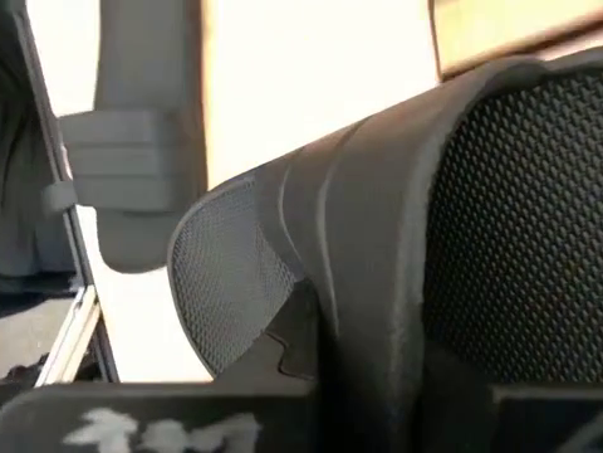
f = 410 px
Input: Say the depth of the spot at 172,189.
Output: 31.2 centimeters
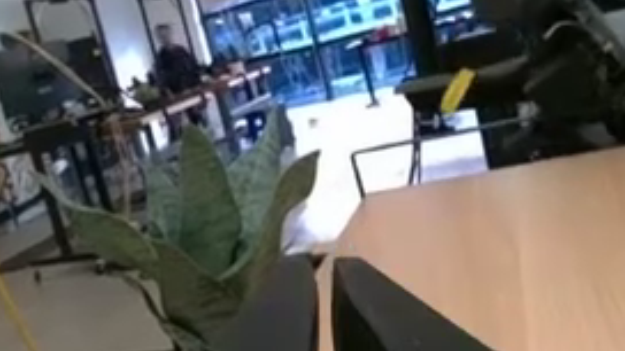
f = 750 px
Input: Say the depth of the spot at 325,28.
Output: 482.3 centimeters
